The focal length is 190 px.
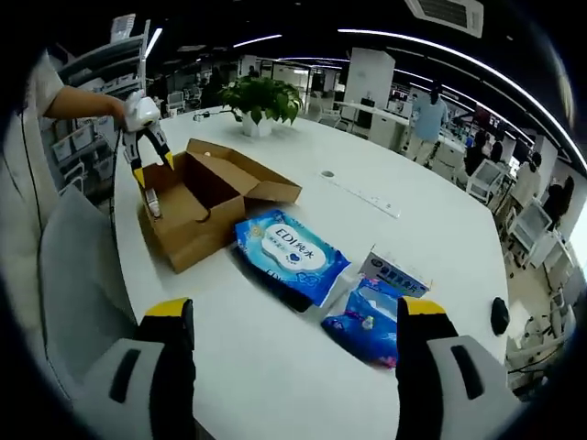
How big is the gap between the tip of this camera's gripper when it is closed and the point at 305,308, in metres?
0.15

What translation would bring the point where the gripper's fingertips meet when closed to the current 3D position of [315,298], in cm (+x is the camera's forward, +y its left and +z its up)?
(10.4, -1.6, -5.0)

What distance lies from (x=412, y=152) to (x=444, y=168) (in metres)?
0.57

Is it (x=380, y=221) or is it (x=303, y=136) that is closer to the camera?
(x=380, y=221)

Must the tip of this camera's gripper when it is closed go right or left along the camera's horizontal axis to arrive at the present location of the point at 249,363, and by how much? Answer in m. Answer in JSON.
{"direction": "left", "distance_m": 0.069}

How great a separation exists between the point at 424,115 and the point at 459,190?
188.5 cm

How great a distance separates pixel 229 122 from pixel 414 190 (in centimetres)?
106.0

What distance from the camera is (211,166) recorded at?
16.62 inches

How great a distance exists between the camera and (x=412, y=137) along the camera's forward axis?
2.16 metres

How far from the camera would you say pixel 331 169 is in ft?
2.03

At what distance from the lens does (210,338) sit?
204mm

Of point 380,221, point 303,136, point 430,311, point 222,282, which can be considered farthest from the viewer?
point 303,136

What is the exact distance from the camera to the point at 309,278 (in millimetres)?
255

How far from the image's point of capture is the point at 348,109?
13.841 feet

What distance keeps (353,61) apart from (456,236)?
6.07m

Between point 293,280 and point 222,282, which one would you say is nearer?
point 293,280

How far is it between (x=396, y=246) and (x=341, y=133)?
85.1cm

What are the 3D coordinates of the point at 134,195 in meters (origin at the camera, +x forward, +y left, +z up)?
(0.418, 0.467, 0.060)

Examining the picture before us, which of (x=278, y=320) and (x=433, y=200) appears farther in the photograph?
(x=433, y=200)

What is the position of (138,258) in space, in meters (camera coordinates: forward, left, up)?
(0.274, 0.300, -0.082)

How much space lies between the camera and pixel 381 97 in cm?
436.0

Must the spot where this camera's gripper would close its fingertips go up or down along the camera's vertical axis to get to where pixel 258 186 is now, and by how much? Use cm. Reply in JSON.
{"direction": "up", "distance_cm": 10.4}

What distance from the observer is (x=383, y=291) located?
0.733 feet

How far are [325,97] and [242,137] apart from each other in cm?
558.1

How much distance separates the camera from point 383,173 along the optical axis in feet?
2.14

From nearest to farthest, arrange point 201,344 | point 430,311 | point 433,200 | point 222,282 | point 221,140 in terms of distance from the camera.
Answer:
point 430,311 < point 201,344 < point 222,282 < point 433,200 < point 221,140

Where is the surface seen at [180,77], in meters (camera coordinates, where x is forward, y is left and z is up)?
(4.052, 3.567, 4.342)
